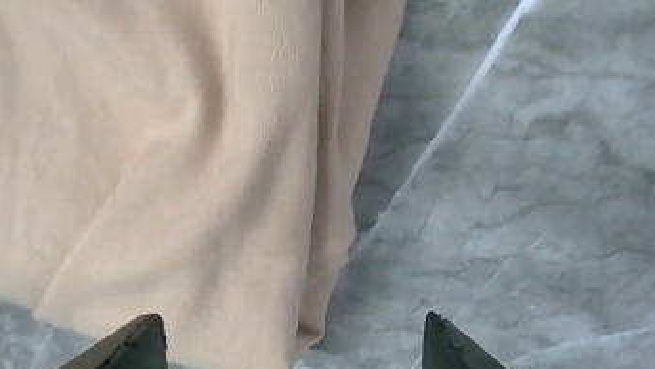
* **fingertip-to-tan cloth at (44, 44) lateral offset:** 66 mm left
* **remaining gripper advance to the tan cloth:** 81 mm
